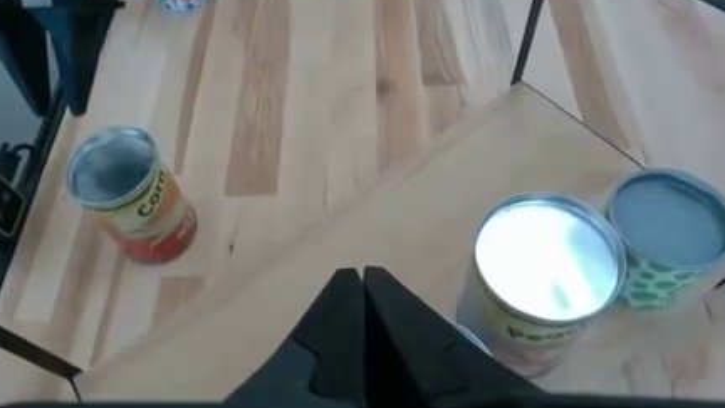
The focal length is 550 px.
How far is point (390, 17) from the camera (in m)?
0.576
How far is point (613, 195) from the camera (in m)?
0.316
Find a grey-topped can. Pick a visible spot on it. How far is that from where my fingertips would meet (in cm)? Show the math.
Where the fingertips would meet: at (352, 295), depth: about 10.9 cm
Grey-topped can: at (670, 214), depth: about 30.7 cm
Forward = object depth - fingertip depth = 30.7 - 10.9 = 19.8 cm
Right of the fingertips: about 20.0 cm
Down from the fingertips: about -1.2 cm
Straight-line distance = sqrt(forward^2 + right^2 + down^2) = sqrt(19.8^2 + 20.0^2 + (-1.2)^2) = 28.2 cm
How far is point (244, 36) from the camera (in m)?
0.593
